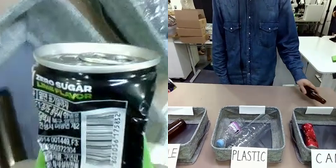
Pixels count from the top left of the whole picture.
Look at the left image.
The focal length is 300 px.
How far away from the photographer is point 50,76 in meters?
0.106

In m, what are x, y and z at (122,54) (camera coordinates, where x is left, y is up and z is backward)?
(-0.015, 0.012, -0.117)

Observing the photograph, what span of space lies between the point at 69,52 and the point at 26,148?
0.920 ft

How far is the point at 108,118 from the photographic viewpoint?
4.13 inches

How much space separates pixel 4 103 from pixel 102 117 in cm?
23.9

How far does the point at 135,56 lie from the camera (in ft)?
0.376

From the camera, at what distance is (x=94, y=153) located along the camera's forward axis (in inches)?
4.29

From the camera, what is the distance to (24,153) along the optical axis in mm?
341

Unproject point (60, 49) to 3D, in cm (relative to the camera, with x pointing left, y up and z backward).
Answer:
(0.9, 1.4, -12.2)

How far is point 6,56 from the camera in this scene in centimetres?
36.6

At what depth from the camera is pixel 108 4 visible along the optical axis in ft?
1.187

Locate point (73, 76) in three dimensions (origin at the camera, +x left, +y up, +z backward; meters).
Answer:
(0.004, 0.003, -0.103)

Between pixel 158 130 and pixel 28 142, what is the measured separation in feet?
0.535

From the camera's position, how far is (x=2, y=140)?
1.059ft

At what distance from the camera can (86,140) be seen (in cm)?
10.8
